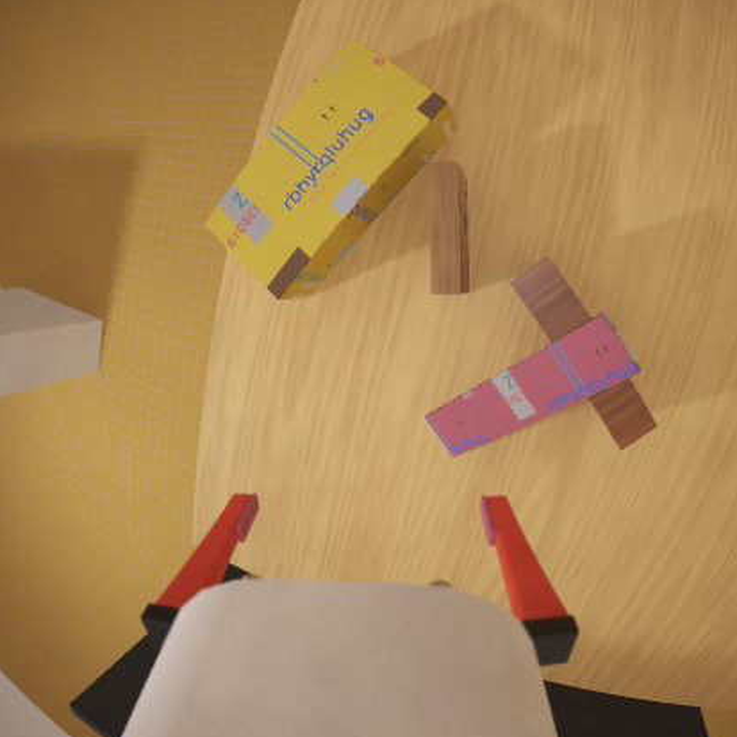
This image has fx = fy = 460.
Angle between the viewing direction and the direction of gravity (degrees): 21
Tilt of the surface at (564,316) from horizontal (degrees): 0
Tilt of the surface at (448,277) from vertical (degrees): 90
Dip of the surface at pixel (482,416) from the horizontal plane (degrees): 29
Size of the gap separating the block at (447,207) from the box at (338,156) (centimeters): 1.9
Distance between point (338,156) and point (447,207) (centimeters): 8.9
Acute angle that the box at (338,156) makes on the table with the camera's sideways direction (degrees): 48
